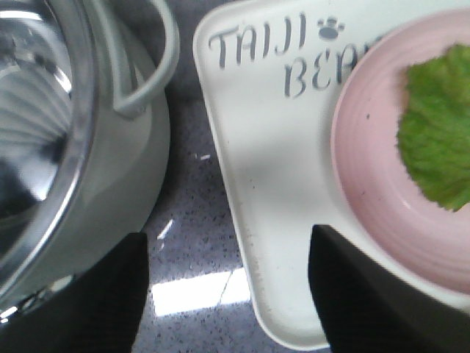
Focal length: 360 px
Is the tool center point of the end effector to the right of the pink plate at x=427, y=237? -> No.
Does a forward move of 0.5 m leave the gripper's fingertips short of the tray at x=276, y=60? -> No.
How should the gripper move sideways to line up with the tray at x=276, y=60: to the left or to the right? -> Right.
